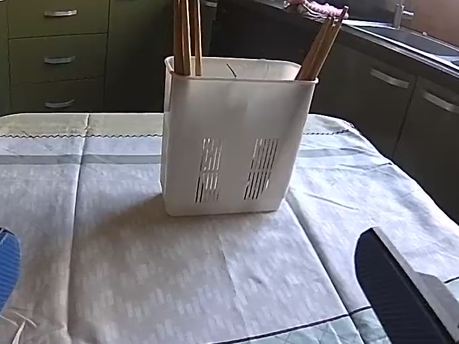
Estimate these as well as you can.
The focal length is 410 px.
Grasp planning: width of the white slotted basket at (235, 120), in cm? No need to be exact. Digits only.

14

